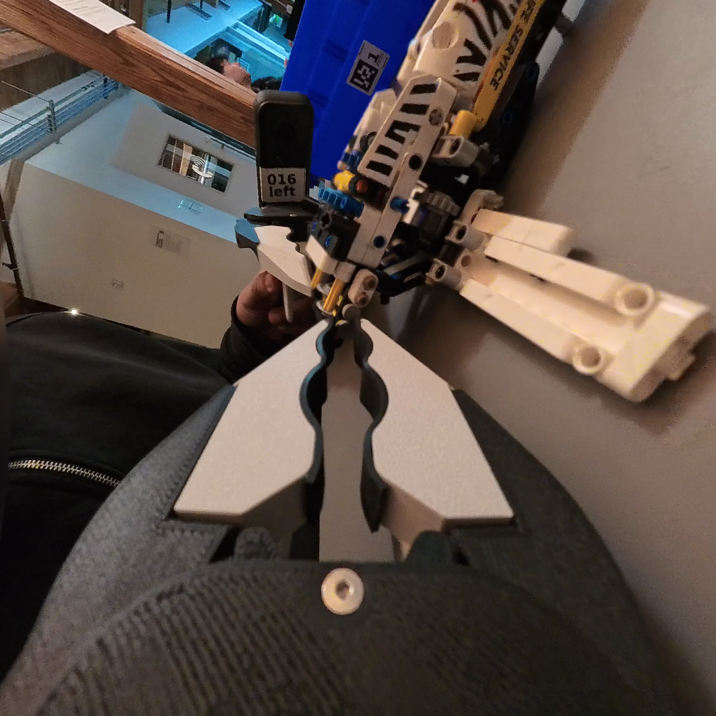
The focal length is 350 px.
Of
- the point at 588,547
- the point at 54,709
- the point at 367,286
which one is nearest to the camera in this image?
the point at 54,709

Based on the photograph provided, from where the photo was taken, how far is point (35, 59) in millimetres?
3511

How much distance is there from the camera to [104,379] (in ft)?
1.020

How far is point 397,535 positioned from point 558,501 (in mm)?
33

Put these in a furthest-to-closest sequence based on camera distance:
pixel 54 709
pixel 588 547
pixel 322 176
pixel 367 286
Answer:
1. pixel 322 176
2. pixel 367 286
3. pixel 588 547
4. pixel 54 709

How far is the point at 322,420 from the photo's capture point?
0.282 meters

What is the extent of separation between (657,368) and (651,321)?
11 mm

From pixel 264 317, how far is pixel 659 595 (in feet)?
0.978

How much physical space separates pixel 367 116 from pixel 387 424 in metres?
0.134

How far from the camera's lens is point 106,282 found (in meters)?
3.823

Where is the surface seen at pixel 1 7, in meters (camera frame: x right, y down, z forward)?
(-1.350, -1.329, 1.228)

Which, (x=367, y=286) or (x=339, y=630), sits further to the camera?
(x=367, y=286)

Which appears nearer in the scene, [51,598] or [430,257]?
[51,598]

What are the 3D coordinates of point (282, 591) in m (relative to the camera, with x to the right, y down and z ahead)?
(-0.011, 0.033, 0.050)

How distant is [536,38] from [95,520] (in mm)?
202

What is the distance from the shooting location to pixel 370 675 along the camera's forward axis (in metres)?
0.043

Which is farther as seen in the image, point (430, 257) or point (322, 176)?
point (322, 176)

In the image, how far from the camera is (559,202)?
0.127 m

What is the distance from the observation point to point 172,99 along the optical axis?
1487 millimetres

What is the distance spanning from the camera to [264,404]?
88 millimetres

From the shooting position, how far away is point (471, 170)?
13.8 centimetres

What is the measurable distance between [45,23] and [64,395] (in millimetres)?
1910

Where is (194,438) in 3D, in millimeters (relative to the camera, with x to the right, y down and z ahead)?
(-38, 18, 78)
